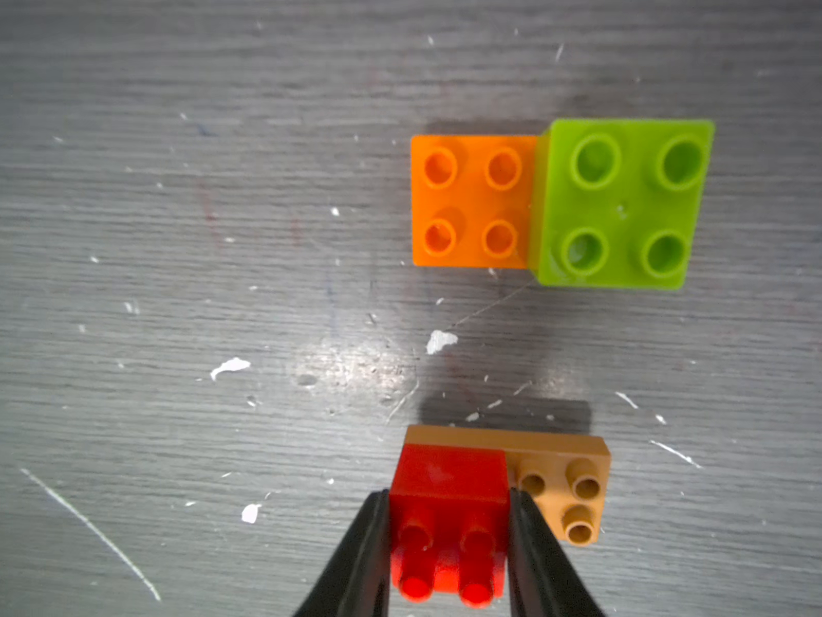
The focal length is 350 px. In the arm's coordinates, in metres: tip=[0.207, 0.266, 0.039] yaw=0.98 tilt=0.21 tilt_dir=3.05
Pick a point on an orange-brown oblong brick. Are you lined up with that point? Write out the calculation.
Orange-brown oblong brick: at (567, 482)
Going straight down, the gripper lands at: (462, 507)
Offset right in the picture ~ 0.031 m
Offset up in the picture ~ 0.001 m
Picture right, in the arm's axes = (cos(yaw), sin(yaw)) = (cos(0.98), sin(0.98)) = (0.557, 0.830)
Picture up, in the arm's axes = (-sin(yaw), cos(yaw)) = (-0.830, 0.557)
Move = offset right * picture right + offset up * picture up = 0.031 * (0.557, 0.830) + 0.001 * (-0.830, 0.557) = (0.016, 0.026) m
Target = tip + move = (0.207, 0.266) + (0.016, 0.026) = (0.223, 0.292) m
Distance to move = sqrt(0.016**2 + 0.026**2) = 0.031 m
Lined up (within 0.02 m)? 0.031 >= 0.02, so no
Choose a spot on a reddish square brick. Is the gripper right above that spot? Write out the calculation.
Reddish square brick: at (447, 472)
Going straight down, the gripper lands at: (462, 507)
Offset right in the picture ~ -0.005 m
Offset up in the picture ~ 0.009 m
Picture right, in the arm's axes = (cos(yaw), sin(yaw)) = (cos(0.98), sin(0.98)) = (0.557, 0.830)
Picture up, in the arm's axes = (-sin(yaw), cos(yaw)) = (-0.830, 0.557)
Move = offset right * picture right + offset up * picture up = -0.005 * (0.557, 0.830) + 0.009 * (-0.830, 0.557) = (-0.010, 0.001) m
Target = tip + move = (0.207, 0.266) + (-0.010, 0.001) = (0.197, 0.267) m
Distance to move = sqrt((-0.010)**2 + 0.001**2) = 0.010 m
Lined up (within 0.02 m)? 0.010 < 0.02, so yes
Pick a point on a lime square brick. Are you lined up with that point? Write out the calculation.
Lime square brick: at (623, 202)
Going straight down, the gripper lands at: (462, 507)
Offset right in the picture ~ 0.031 m
Offset up in the picture ~ 0.075 m
Picture right, in the arm's axes = (cos(yaw), sin(yaw)) = (cos(0.98), sin(0.98)) = (0.557, 0.830)
Picture up, in the arm's axes = (-sin(yaw), cos(yaw)) = (-0.830, 0.557)
Move = offset right * picture right + offset up * picture up = 0.031 * (0.557, 0.830) + 0.075 * (-0.830, 0.557) = (-0.045, 0.068) m
Target = tip + move = (0.207, 0.266) + (-0.045, 0.068) = (0.162, 0.334) m
Distance to move = sqrt((-0.045)**2 + 0.068**2) = 0.082 m
Lined up (within 0.02 m)? 0.082 >= 0.02, so no
